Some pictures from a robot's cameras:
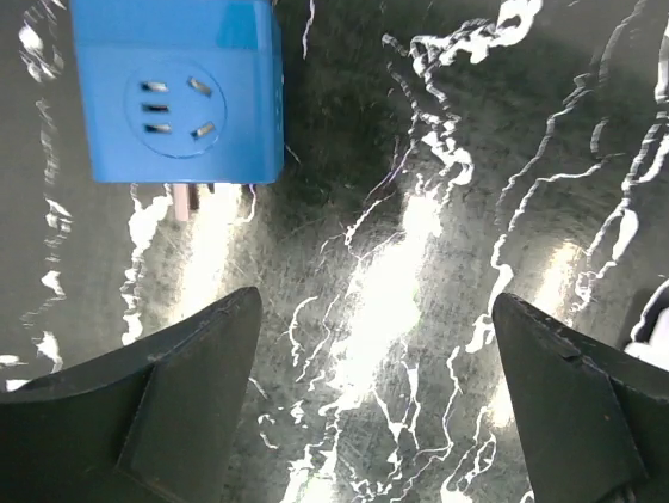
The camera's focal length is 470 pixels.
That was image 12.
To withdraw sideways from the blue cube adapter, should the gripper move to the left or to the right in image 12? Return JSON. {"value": "right"}
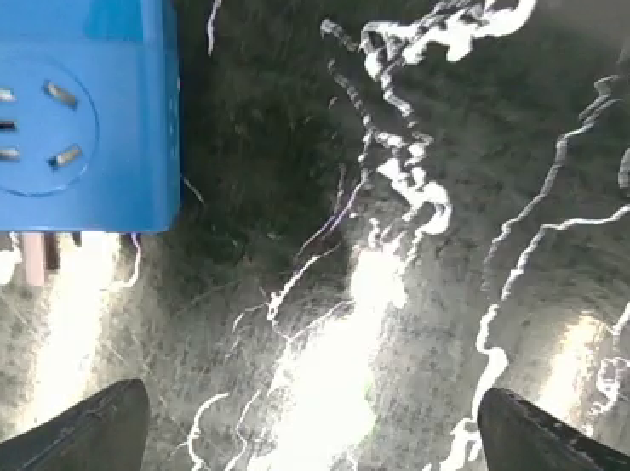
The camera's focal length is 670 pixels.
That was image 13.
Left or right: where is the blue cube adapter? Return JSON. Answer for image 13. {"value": "left"}
